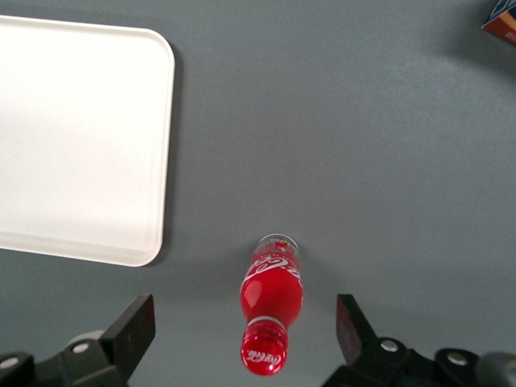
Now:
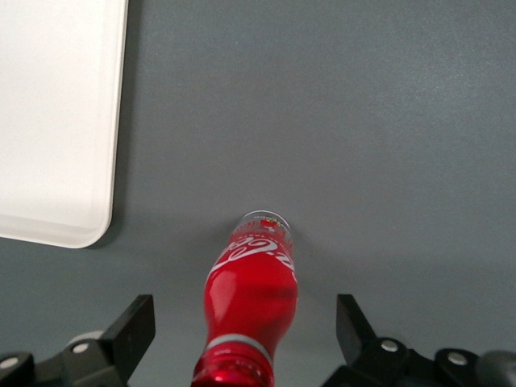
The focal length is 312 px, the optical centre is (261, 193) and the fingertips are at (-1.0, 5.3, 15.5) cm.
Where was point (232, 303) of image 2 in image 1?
[260, 300]
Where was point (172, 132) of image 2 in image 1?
[206, 177]
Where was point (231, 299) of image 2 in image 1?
[260, 297]
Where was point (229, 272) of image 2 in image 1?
[257, 281]
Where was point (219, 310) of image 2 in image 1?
[252, 304]
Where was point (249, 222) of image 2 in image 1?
[267, 244]
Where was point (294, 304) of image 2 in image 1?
[300, 302]
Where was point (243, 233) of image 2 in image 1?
[263, 253]
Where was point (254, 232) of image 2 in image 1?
[271, 252]
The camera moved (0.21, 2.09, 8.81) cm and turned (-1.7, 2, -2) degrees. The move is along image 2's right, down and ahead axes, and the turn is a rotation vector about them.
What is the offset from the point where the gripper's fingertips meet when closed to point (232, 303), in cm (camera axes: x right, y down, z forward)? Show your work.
Match in image 1: (260, 300)
Lens distortion: small
Corrected for the turn = (260, 300) rotated by (1.7, -2, 2) degrees = (246, 290)
Shift in x = 246 - 232 = 14 px
Pixels from centre = 246 - 261 = -15 px
Depth = (focal length * move right - pixels from centre * move ahead) / shift = (312 * 0.21 - (-15) * 8.81) / 14 = (65.52 - (-132.15)) / 14 = 197.67 / 14 = 14.1 cm
Right of the camera = (x - centre x) * depth / focal length = (232 - 261) * 14.1 / 312 = -1.3 cm
Down from the camera = (y - centre y) * depth / focal length = (303 - 193) * 14.1 / 312 = 5.0 cm
From the fingertips = (right, down, depth) - fingertips = (-1.3, 5.0, 14.1) - (-1.0, 5.3, 15.5) = (-0.3, -0.3, -1.4) cm
Between the fingers? yes
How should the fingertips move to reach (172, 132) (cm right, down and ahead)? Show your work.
Match in image 1: (206, 177)
Lens distortion: small
Corrected for the turn = (206, 177) rotated by (1.7, -2, 2) degrees = (195, 165)
Shift in y = 165 - 132 = 33 px
Pixels from centre = 165 - 193 = -28 px
Depth = (focal length * move down - pixels from centre * move ahead) / shift = (312 * 2.09 - (-28) * 8.81) / 33 = (652.08 - (-246.68)) / 33 = 898.76 / 33 = 27.2 cm
Right of the camera ~ -7.9 cm
Down from the camera ~ -5.4 cm
From the fingertips = (right, down, depth) - fingertips = (-7.9, -5.4, 27.2) - (-1.0, 5.3, 15.5) = (-6.9, -10.7, 11.7) cm
Between the fingers? no
